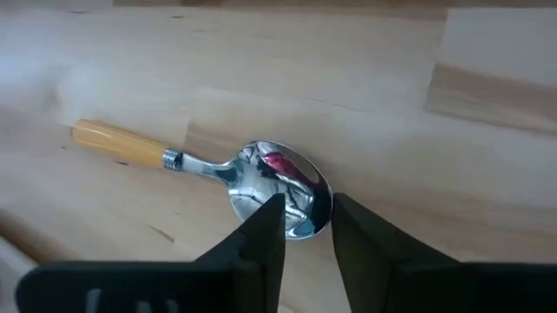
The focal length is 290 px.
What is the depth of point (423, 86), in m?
0.105
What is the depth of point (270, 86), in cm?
13.2
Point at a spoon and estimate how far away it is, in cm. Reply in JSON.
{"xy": [267, 170], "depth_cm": 11.6}
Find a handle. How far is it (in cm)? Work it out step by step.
Position in the image: (96, 135)
Edge pixels: (122, 157), (130, 132)
Size in pixels = √((130 − 122)² + (157 − 132)²) = 26 px
Physical size ≈ 1.5 cm
Distance from the camera = focal length × physical size / size in pixels = 290 × 1.5 / 26 = 16.7 cm
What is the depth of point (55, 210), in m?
0.208
